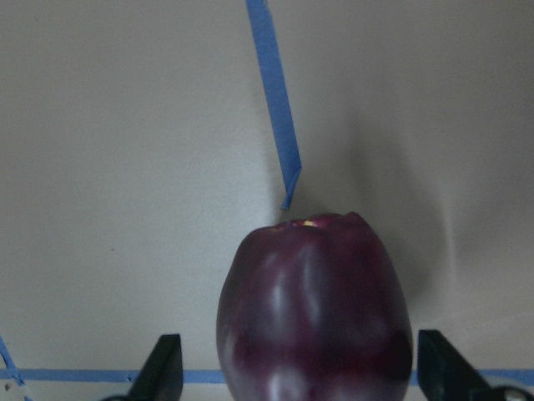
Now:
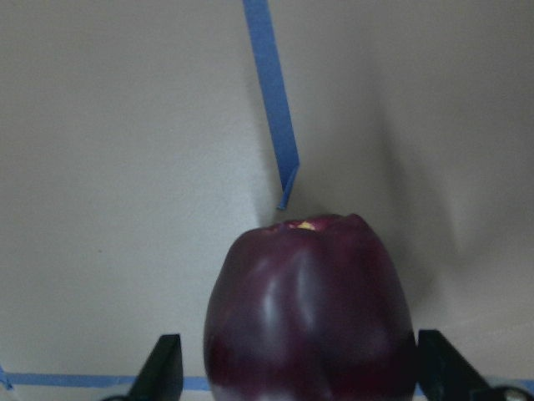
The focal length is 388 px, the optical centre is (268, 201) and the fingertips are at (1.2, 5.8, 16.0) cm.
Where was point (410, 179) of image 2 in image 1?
[405, 180]
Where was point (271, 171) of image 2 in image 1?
[275, 174]
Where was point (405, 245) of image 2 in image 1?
[400, 241]
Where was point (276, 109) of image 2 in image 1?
[280, 116]
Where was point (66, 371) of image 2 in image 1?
[77, 366]
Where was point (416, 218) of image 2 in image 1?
[411, 216]
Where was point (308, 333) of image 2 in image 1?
[314, 322]
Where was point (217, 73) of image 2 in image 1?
[225, 84]
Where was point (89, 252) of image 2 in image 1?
[102, 251]
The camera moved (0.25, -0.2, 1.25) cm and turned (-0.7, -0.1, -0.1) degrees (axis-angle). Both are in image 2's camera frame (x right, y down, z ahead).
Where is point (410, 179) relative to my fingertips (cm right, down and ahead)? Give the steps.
Match in image 1: (405, 180)
Lens distortion: small
Corrected for the turn = (405, 180) rotated by (0.7, 0.1, 0.1) degrees = (406, 175)
Parallax in x = 406 − 410 = -4 px, too small to triangulate
Depth ≈ 15.5 cm
Right of the camera = (x − centre x) × depth / focal length = (410 − 268) × 15.5 / 388 = 5.7 cm
Down from the camera = (y − centre y) × depth / focal length = (179 − 201) × 15.5 / 388 = -0.9 cm
From the fingertips = (right, down, depth) − fingertips = (5.7, -0.9, 15.5) − (1.2, 5.8, 16.0) = (4.5, -6.7, -0.5) cm
Is that point where the fingertips would close? no
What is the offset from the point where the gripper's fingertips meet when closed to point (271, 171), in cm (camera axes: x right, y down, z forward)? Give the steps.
Match in image 1: (275, 174)
Lens distortion: small
Corrected for the turn = (275, 174) rotated by (0.7, 0.1, 0.1) degrees = (276, 169)
Parallax in x = 276 − 271 = 5 px, too small to triangulate
Depth ≈ 17.0 cm
Right of the camera = (x − centre x) × depth / focal length = (271 − 268) × 17.0 / 388 = 0.1 cm
Down from the camera = (y − centre y) × depth / focal length = (171 − 201) × 17.0 / 388 = -1.3 cm
From the fingertips = (right, down, depth) − fingertips = (0.1, -1.3, 17.0) − (1.2, 5.8, 16.0) = (-1.1, -7.1, 1.0) cm
Is that point where the fingertips would close? no
